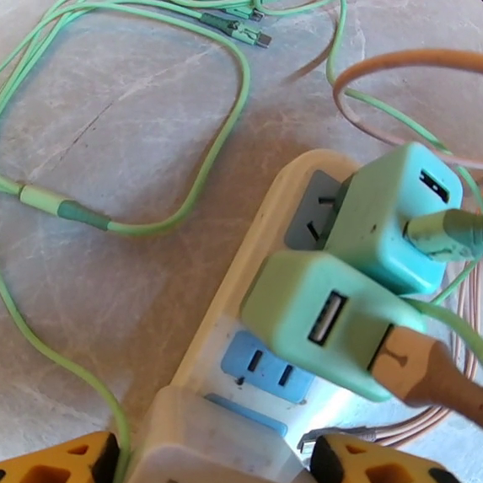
Sliding the pale green charger at (318,325) over to the white socket strip would move it in the image in this vertical direction: up.
Compared with the white socket strip, the jaws are further to the left in the image.
To reach the teal USB charger at (386,218), the white socket strip would have to move horizontally in the image, toward the right.
The way the pale green charger at (318,325) must go, vertically in the frame, to land at the teal USB charger at (386,218) is up.
Relative to the teal USB charger at (386,218), the white socket strip in camera depth is farther.
Horizontal side of the fingertips where the pale green charger at (318,325) appears: right
the pale green charger at (318,325) is the destination; in depth from the camera, the white socket strip goes closer
